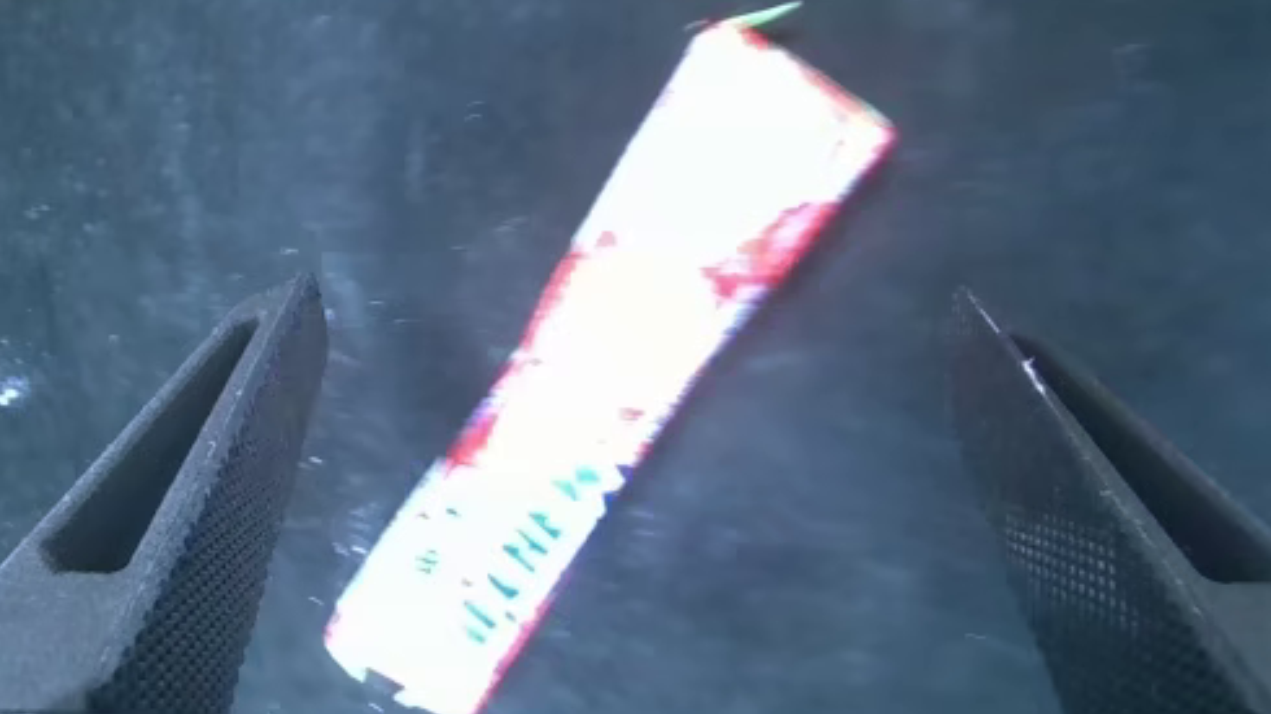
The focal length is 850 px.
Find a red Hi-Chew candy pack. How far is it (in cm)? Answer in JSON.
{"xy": [758, 141], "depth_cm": 12.1}
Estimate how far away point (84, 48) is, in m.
0.141
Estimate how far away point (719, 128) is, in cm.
12.1
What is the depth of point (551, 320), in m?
0.133
